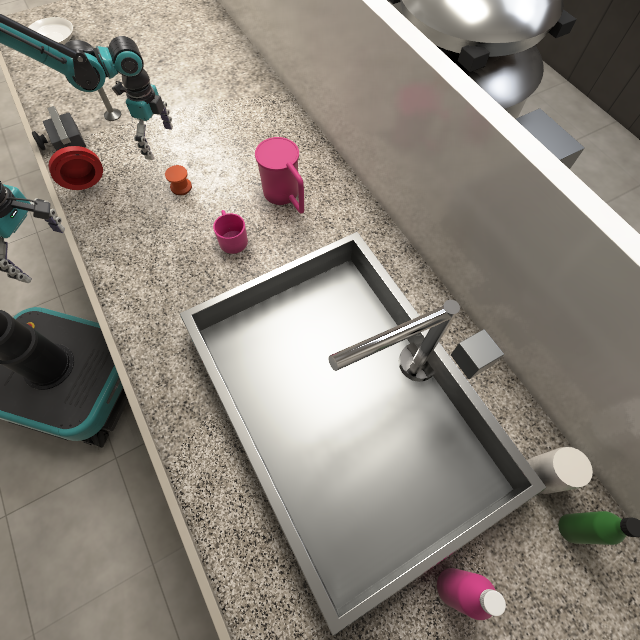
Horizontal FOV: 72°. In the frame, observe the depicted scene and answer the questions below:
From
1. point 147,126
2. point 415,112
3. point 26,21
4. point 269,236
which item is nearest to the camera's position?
point 415,112

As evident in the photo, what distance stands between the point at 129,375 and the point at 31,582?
1.163m

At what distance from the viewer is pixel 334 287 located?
1.233m

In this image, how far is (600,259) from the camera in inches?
29.71

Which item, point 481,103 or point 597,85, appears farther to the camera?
point 597,85

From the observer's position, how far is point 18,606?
1619mm

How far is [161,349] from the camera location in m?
1.161

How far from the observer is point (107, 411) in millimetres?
1772

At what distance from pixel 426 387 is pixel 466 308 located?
0.861ft

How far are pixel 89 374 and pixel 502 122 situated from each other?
5.548 ft

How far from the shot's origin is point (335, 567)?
931mm

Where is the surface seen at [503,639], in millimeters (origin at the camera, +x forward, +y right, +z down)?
(891, 374, 651)

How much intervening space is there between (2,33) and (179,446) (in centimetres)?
94.7

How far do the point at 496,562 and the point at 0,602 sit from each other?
1.786 metres

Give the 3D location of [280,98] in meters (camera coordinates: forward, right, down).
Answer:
(1.599, -0.144, -0.810)

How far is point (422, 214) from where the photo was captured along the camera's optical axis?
46.91 inches

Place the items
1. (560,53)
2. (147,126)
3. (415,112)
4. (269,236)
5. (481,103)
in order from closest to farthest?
(481,103)
(415,112)
(269,236)
(147,126)
(560,53)

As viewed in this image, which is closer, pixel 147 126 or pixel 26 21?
pixel 147 126

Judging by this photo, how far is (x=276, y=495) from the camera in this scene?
904 mm

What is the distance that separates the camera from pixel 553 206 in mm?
793

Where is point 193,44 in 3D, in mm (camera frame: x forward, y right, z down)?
(1732, -501, -1092)

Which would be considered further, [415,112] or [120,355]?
[120,355]

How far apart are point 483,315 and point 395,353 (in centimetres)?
25.2
